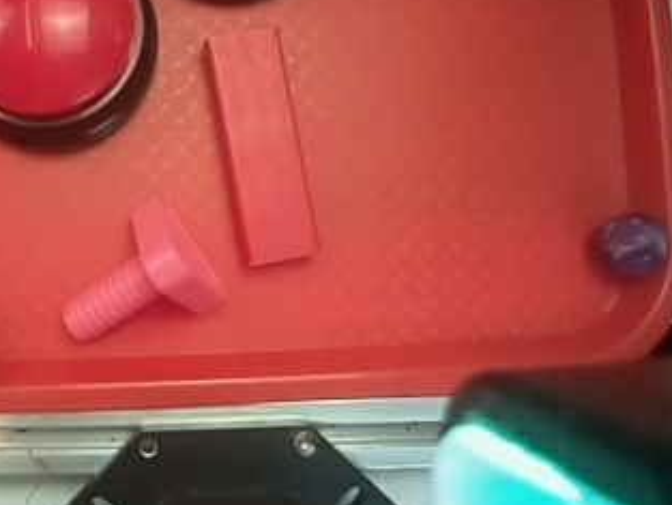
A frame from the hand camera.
<question>Is the gap between the camera and point (78,364) smaller than 40 centimetres? Yes or no?</question>
<answer>Yes</answer>
<question>how far point (576,246) from point (273,276)
Use centimetres. Round it. Use a full sentence.</question>
<answer>The real-world distance between point (576,246) and point (273,276) is approximately 13 centimetres.</answer>
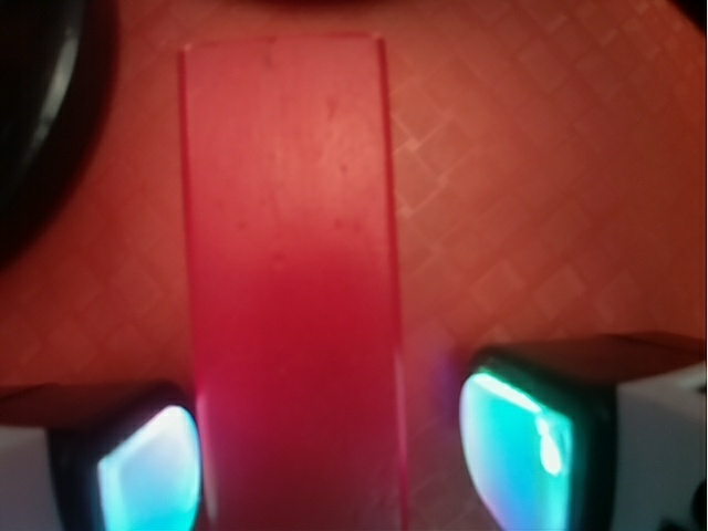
<question>Is the gap between the camera and point (189,34) smaller than 10 centimetres? Yes or no?</question>
<answer>Yes</answer>
<question>how far point (648,212) from point (189,34)
Use centimetres. Round it. Use a full sentence.</question>
<answer>The real-world distance between point (648,212) and point (189,34) is approximately 9 centimetres.</answer>
